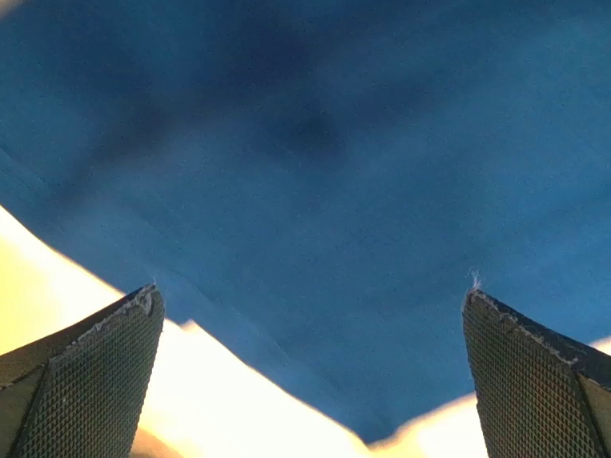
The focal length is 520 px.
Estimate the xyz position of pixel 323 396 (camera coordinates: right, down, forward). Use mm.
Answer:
(11, 104, 321)

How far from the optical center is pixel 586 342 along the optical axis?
309 mm

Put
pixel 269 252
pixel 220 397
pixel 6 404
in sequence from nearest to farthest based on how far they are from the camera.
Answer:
1. pixel 6 404
2. pixel 269 252
3. pixel 220 397

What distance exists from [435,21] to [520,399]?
0.12 meters

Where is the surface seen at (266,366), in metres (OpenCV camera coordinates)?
(-0.022, 0.077, 0.293)

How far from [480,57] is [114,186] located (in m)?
0.14

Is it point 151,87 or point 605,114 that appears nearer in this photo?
point 151,87

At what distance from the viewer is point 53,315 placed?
0.25 meters

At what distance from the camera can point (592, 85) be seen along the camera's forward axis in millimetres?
192

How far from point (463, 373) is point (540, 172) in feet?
0.50

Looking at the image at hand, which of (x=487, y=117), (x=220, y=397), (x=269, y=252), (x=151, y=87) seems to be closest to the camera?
(x=151, y=87)

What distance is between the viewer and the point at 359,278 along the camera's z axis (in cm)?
25.1

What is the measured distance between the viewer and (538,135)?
205mm

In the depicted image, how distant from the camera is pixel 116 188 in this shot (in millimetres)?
202

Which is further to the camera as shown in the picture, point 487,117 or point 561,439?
point 487,117

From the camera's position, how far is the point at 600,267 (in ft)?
0.87

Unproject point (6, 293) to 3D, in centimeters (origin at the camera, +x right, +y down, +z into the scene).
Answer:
(-13.4, 2.9, 23.4)

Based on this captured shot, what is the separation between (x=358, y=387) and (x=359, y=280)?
0.321 feet

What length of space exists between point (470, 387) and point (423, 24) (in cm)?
24.4

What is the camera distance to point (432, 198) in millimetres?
222

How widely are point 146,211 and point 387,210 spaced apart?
100mm

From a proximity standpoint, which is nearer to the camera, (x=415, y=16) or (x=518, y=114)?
(x=415, y=16)

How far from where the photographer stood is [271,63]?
175 millimetres
